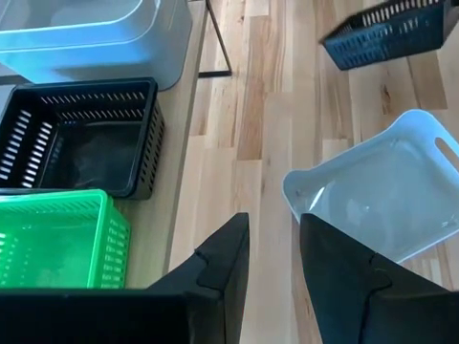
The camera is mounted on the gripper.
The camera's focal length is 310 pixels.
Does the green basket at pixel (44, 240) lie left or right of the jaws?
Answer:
left
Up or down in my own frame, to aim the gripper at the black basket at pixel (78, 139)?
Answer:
down
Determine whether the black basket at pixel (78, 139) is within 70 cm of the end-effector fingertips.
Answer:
yep
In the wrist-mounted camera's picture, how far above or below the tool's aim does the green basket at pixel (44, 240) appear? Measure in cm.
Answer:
down: 10.9 cm
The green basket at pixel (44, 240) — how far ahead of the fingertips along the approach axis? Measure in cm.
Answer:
16.6 cm
